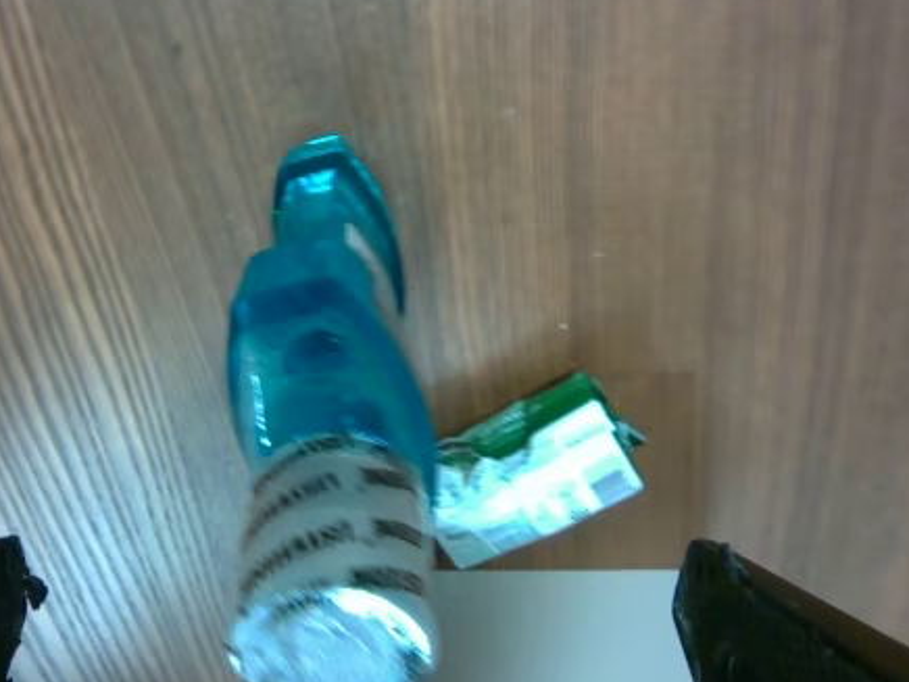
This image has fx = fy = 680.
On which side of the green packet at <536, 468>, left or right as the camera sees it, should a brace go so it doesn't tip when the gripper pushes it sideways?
right
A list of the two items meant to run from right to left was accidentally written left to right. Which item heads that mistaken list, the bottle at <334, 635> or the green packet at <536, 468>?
the bottle
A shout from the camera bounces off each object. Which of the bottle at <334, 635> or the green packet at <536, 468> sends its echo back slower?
the green packet
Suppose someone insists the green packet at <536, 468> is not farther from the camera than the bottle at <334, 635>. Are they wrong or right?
wrong
